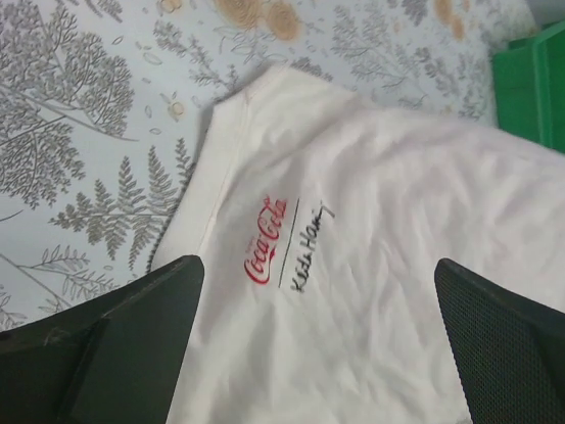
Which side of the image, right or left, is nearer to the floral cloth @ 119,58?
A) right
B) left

B

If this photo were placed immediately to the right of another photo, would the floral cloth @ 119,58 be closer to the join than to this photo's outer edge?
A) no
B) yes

B

